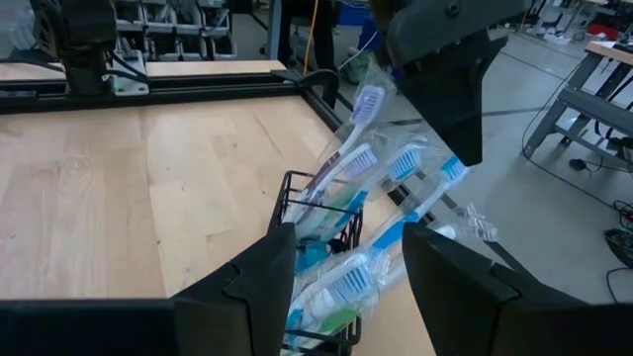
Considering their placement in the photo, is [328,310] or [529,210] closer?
[328,310]

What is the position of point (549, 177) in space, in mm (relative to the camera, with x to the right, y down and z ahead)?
(1619, -12, 2211)

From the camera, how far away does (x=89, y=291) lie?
28.6cm

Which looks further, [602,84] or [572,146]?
[572,146]

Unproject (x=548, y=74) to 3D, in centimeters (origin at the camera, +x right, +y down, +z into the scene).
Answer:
(295.8, -134.3, 405.1)

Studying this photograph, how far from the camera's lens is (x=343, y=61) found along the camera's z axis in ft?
10.08

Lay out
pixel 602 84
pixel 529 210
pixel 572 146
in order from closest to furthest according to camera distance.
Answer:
1. pixel 529 210
2. pixel 602 84
3. pixel 572 146

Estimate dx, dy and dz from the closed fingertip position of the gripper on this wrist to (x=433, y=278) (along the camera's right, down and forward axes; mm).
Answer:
(20, 7, -26)

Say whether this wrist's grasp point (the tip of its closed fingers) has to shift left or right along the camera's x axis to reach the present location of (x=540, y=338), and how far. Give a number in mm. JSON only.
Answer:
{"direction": "right", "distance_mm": 24}

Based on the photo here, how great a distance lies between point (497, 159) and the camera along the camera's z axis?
2295 millimetres

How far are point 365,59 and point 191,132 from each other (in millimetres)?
2745

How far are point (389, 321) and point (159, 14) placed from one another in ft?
6.93

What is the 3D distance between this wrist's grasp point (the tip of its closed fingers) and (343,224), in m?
0.19

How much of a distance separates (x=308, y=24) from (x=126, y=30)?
1.25 m

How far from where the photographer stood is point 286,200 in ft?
0.94

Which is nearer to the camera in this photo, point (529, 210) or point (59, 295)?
point (59, 295)

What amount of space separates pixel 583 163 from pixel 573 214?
0.75 metres

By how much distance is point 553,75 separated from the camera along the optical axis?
4.04 meters

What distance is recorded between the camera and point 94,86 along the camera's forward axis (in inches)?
19.33

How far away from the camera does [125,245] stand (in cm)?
32.7

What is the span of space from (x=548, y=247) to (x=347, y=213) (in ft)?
6.08

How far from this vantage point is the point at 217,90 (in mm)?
580

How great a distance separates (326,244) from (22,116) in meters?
0.49

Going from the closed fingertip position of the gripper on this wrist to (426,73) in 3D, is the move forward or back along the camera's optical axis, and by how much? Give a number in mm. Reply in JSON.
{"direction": "forward", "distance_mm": 66}

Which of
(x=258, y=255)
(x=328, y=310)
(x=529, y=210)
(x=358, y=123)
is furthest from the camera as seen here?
(x=529, y=210)

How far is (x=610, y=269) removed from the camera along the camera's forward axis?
160.2cm

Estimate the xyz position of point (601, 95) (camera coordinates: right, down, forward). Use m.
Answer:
(1.925, -0.568, 2.140)
